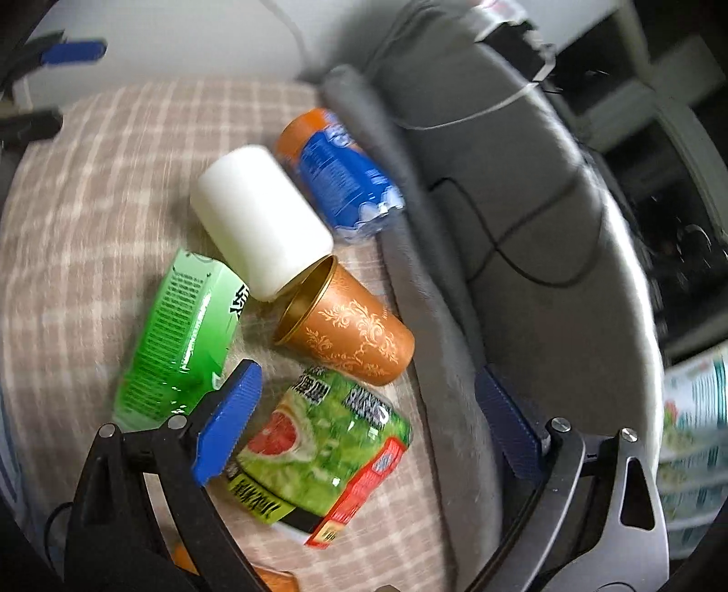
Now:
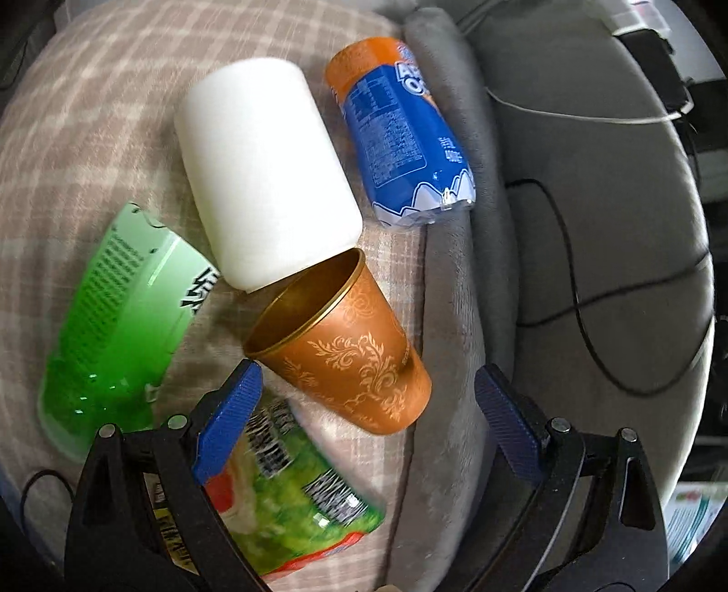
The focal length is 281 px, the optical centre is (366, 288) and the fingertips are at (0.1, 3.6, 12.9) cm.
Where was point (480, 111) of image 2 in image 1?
[394, 141]
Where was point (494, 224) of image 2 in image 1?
[424, 217]
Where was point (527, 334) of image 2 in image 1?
[475, 285]
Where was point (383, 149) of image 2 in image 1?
[333, 189]
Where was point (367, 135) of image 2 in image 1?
[320, 183]
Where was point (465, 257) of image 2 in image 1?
[411, 247]
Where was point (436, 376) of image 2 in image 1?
[417, 333]
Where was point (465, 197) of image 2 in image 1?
[395, 204]
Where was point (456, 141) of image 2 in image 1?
[381, 169]
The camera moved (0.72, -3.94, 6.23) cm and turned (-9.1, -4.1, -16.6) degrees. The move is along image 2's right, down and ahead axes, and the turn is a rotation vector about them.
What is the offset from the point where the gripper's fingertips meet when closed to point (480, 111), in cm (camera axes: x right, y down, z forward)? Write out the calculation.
Same point in image 1: (394, 141)
Lens distortion: too large to triangulate
Depth ≈ 18.3 cm
Right of the camera ≈ 9.4 cm
Down from the camera ≈ -14.5 cm
From the fingertips = (right, down, depth) - fingertips = (9.4, -14.5, 18.3) - (0.1, 3.6, 12.9) = (9.3, -18.1, 5.4) cm
Between the fingers? no
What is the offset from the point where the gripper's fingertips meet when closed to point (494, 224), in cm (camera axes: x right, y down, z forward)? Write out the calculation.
Same point in image 1: (424, 217)
Lens distortion: too large to triangulate
Depth ≈ 17.8 cm
Right of the camera ≈ 8.9 cm
Down from the camera ≈ -4.4 cm
From the fingertips = (right, down, depth) - fingertips = (8.9, -4.4, 17.8) - (0.1, 3.6, 12.9) = (8.8, -8.0, 4.9) cm
Between the fingers? no
